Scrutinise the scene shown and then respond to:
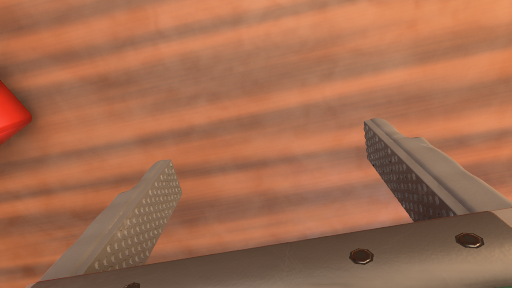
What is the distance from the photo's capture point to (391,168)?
137 mm

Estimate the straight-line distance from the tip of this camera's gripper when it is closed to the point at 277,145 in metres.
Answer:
0.166

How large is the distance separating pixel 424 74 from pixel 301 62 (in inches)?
4.82

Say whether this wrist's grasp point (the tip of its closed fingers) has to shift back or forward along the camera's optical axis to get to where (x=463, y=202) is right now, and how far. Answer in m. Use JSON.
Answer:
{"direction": "back", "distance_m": 0.096}

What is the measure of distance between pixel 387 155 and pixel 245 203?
0.255m

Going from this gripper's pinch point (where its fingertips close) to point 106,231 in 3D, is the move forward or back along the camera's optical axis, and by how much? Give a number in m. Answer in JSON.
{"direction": "back", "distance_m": 0.064}

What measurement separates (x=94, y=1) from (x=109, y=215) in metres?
0.258

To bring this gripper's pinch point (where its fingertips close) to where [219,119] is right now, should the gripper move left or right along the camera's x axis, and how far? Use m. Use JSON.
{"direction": "left", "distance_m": 0.046}

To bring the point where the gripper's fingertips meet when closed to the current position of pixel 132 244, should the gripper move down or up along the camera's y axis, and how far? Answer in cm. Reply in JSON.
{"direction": "down", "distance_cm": 3.2}

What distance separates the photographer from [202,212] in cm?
38.4

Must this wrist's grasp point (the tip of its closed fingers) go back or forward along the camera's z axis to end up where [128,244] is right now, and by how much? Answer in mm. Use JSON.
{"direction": "back", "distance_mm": 58}

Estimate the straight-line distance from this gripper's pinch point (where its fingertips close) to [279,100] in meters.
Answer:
0.158

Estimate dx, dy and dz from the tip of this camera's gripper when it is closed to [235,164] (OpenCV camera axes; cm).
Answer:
(-3.0, 1.4, 17.5)

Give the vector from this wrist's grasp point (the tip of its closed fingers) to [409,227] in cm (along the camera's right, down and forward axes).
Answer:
(2.6, 0.9, -11.6)

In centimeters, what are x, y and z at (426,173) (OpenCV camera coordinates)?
(5.9, 1.0, 11.0)

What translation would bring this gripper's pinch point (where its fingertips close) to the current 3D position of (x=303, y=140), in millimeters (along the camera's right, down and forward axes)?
(44, -13, 162)

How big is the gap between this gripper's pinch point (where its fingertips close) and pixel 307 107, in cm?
16.3

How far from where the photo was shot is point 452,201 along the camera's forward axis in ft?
0.304

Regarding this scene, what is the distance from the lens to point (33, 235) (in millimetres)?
407

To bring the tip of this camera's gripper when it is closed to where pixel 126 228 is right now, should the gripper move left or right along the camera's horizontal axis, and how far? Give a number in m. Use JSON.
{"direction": "left", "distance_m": 0.059}
